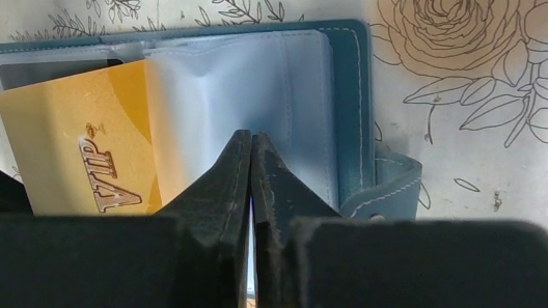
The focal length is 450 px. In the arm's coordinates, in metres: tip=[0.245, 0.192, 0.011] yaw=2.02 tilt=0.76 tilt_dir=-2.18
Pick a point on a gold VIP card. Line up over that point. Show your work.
Gold VIP card: pixel (77, 116)
Going straight down, the gripper lands at: (263, 134)
Offset right in the image ≈ -0.056 m
Offset up in the image ≈ 0.008 m
Image right, in the arm's axes = (cos(yaw), sin(yaw)) = (cos(2.02), sin(2.02)) = (-0.434, 0.901)
Image up, in the arm's axes = (-sin(yaw), cos(yaw)) = (-0.901, -0.434)
Move = offset right · image right + offset up · image up = -0.056 · (-0.434, 0.901) + 0.008 · (-0.901, -0.434) = (0.017, -0.054) m
Goal = tip + move = (0.245, 0.192) + (0.017, -0.054) = (0.262, 0.138) m
Distance to move = √(0.017² + (-0.054)²) = 0.057 m
Already lined up (within 0.02 m)? 0.057 ≥ 0.02, so no
